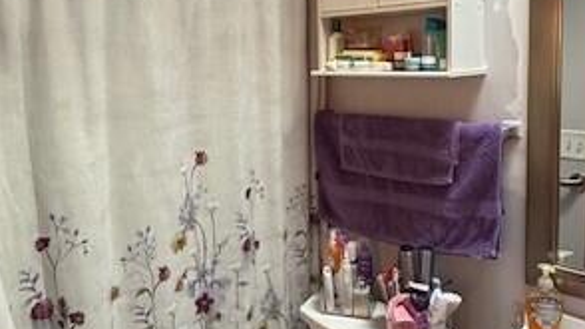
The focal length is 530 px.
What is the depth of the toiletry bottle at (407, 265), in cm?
146.3
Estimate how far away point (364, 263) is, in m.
1.553
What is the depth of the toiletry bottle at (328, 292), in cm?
154.8
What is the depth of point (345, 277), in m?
1.539
